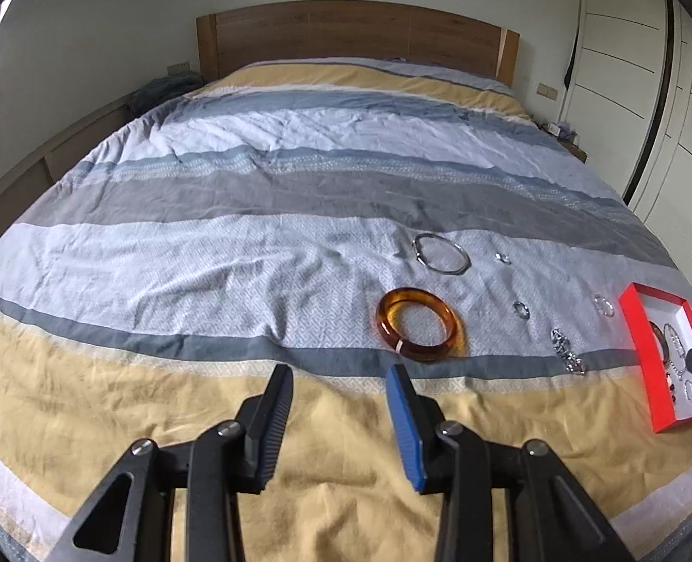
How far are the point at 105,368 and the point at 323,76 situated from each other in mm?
1289

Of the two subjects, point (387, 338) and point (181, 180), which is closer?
point (387, 338)

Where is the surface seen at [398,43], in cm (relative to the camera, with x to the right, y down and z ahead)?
(29.4, -130.3, 123.0)

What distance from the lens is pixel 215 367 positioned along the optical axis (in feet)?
0.710

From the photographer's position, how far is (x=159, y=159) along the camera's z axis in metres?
0.523

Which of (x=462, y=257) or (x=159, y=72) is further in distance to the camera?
(x=159, y=72)

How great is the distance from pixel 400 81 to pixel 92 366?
1397 mm

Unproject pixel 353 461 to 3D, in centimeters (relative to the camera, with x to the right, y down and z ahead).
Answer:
(0.5, 11.9, 17.1)

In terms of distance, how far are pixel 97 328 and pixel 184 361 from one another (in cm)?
12.1

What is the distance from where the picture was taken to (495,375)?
0.738ft

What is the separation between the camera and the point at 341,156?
0.506 metres

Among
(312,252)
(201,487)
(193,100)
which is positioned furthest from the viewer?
(193,100)

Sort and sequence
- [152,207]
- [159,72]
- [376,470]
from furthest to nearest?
[159,72] → [152,207] → [376,470]

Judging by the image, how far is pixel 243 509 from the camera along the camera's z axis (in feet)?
0.462

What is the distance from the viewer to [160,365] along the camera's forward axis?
0.211 meters

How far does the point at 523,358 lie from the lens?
239 mm

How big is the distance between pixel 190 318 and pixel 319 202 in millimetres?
221

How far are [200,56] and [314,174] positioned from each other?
1633mm

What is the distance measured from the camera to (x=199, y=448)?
2.46 inches

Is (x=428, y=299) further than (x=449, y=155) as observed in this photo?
No

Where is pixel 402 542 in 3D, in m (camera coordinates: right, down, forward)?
(0.037, 0.164, 0.131)

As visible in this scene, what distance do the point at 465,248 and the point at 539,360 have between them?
16.0cm

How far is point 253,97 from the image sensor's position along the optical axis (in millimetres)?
918
